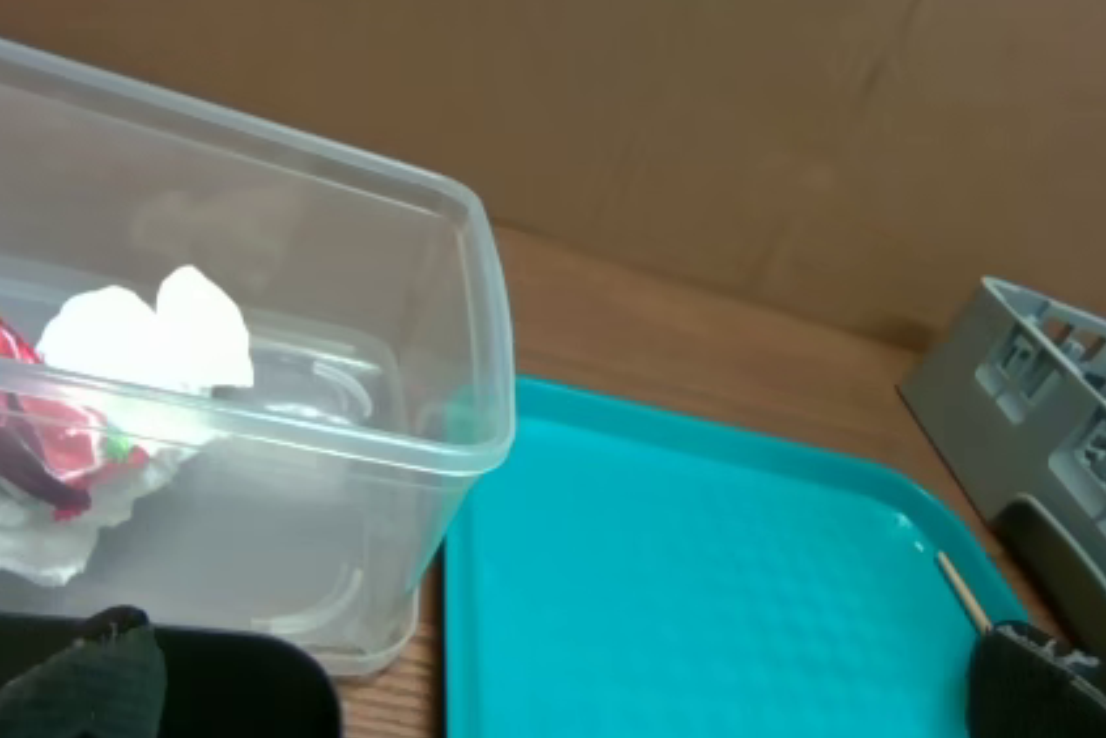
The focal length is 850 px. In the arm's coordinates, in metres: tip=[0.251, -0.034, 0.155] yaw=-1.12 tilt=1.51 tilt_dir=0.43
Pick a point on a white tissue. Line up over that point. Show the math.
White tissue: at (168, 344)
Going straight down, the gripper lands: below the picture
Gap right in the picture ≈ -0.109 m
Gap up in the picture ≈ 0.209 m
Picture right, in the arm's axes = (cos(yaw), sin(yaw)) = (cos(-1.12), sin(-1.12)) = (0.436, -0.900)
Picture up, in the arm's axes = (-sin(yaw), cos(yaw)) = (0.900, 0.436)
Move = gap right × picture right + gap up × picture up = -0.109 × (0.436, -0.900) + 0.209 × (0.900, 0.436) = (0.141, 0.189) m
Target = tip + move = (0.251, -0.034) + (0.141, 0.189) = (0.392, 0.155) m
Distance to move = √(0.141² + 0.189²) = 0.236 m
Lined up to begin with (within 0.02 m)? 0.236 ≥ 0.02, so no
